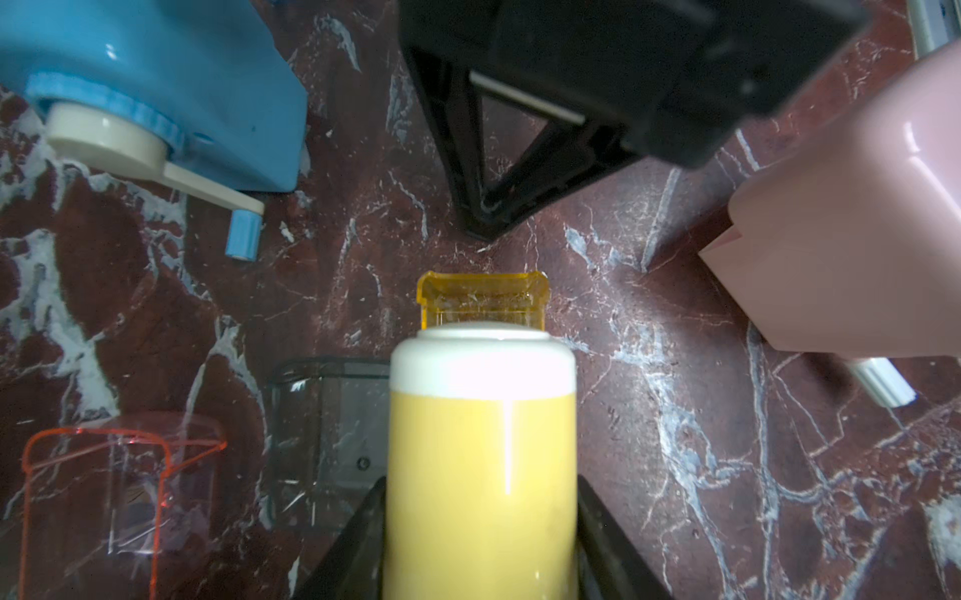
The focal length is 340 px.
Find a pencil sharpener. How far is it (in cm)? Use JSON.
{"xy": [481, 456], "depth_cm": 6.7}
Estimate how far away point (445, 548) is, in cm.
6.6
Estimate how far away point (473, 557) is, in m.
0.065
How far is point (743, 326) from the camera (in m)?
0.151
